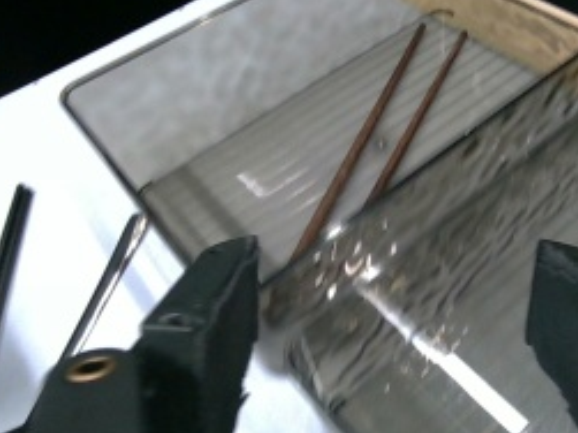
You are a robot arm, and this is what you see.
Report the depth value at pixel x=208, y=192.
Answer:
It's about 11.8 inches away.
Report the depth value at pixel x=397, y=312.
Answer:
It's about 7.6 inches away.
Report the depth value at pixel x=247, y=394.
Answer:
It's about 8.7 inches away.
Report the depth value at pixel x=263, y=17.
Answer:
It's about 11.4 inches away.
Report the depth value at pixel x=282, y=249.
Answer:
It's about 10.4 inches away.
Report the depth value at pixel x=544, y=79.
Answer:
It's about 7.7 inches away.
